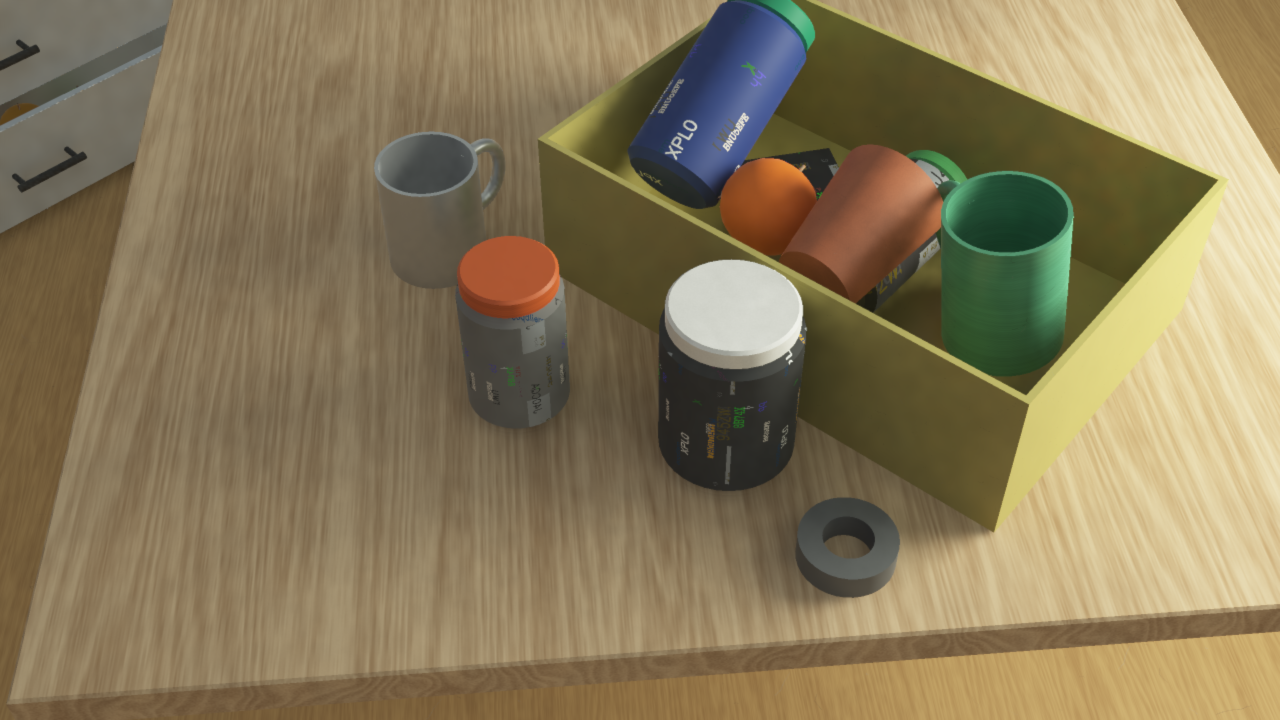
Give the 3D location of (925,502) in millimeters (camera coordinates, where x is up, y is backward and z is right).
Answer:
(-91, -950, 182)

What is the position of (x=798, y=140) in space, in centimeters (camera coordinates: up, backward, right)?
(17.7, -120.2, 12.8)

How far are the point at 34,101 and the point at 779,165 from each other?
5.101ft

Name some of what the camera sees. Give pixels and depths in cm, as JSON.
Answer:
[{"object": "jar", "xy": [513, 331], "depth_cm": 92.1}, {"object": "cup", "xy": [865, 222], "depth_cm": 94.0}]

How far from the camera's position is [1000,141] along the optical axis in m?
1.086

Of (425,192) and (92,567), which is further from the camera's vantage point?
(425,192)

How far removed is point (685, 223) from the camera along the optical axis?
96.1 cm

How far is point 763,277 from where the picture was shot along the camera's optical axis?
35.73 inches

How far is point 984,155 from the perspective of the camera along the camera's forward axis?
110.3 cm

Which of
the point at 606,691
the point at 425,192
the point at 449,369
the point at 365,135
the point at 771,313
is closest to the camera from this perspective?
the point at 771,313

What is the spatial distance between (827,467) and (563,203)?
0.260m

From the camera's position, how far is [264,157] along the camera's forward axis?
1195 millimetres

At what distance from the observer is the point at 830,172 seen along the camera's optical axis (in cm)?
113.1

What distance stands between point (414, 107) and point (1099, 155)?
21.67 inches

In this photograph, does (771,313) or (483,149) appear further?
(483,149)

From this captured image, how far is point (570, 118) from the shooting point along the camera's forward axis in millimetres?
1032

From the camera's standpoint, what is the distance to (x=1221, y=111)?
4.037 feet

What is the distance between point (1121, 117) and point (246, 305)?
2.343 feet
